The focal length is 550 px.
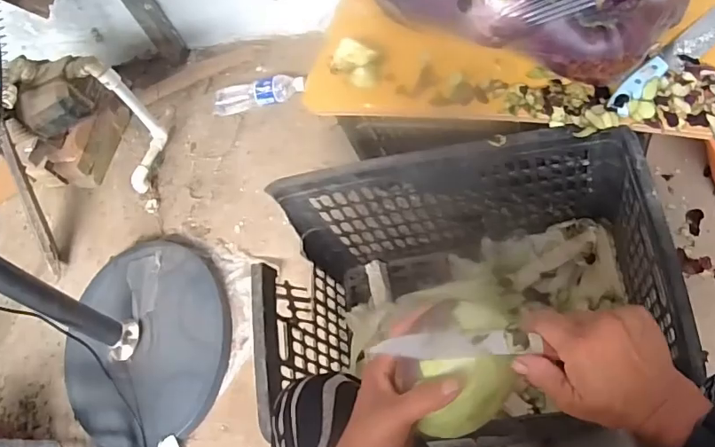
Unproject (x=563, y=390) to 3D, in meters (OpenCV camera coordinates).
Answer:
(0.138, 0.112, 0.338)

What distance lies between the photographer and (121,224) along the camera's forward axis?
1179 mm

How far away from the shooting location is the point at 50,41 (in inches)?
55.96

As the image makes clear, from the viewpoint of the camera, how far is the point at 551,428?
27.59 inches

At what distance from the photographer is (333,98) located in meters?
0.739

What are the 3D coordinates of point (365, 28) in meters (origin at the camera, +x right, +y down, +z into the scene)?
(0.003, -0.294, 0.786)

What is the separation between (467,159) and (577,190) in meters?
0.194

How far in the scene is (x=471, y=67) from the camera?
27.32 inches

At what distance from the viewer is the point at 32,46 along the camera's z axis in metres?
1.455

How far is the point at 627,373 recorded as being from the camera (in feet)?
1.042

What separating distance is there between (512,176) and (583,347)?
0.389 m

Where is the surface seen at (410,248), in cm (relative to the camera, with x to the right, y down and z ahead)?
(8.6, 4.1, 88.1)

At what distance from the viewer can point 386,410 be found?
0.365 meters

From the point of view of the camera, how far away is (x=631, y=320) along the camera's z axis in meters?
0.335
